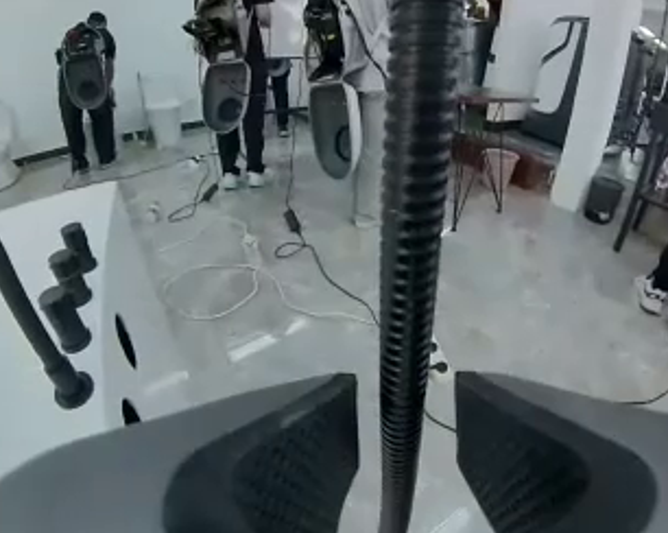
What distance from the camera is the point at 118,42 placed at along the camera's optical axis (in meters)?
2.899

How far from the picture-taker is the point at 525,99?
4.653 feet

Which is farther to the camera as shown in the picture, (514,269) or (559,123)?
(559,123)

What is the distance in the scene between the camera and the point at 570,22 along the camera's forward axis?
1.686 meters

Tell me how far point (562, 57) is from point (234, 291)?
283.1 cm

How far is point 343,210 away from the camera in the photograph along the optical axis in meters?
2.012

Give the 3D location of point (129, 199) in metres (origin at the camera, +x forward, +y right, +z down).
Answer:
(2.255, -1.488, -0.435)

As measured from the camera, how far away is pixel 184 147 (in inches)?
125.11

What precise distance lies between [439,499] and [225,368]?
769 mm

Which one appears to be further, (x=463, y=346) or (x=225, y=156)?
(x=225, y=156)

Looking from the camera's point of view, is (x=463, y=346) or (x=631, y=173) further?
(x=631, y=173)

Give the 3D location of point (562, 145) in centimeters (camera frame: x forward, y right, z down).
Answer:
(212.1, 181.7, -95.2)

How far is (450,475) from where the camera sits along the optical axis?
0.794 metres

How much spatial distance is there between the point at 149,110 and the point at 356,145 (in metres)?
2.845

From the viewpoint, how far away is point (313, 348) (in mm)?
1186

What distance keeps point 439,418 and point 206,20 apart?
216.7 cm

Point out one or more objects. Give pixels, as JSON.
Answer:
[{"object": "black ribbed hose", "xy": [418, 84]}]

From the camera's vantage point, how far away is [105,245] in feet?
2.163
